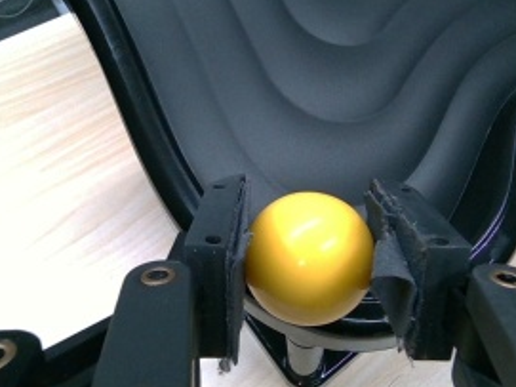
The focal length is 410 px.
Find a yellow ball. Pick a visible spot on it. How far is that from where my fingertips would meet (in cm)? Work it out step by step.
Where the fingertips would meet: at (306, 218), depth ~ 11.4 cm
Yellow ball: at (309, 256), depth ~ 8.9 cm
Ahead = object depth - fingertip depth = 8.9 - 11.4 = -2.5 cm
Right of the fingertips ~ -0.1 cm
Down from the fingertips ~ 0.7 cm
Total distance = sqrt(ahead**2 + right**2 + down**2) = sqrt((-2.5)**2 + (-0.1)**2 + 0.7**2) = 2.6 cm
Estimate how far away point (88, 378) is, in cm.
6.5
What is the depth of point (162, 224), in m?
0.263
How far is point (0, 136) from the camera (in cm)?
31.5
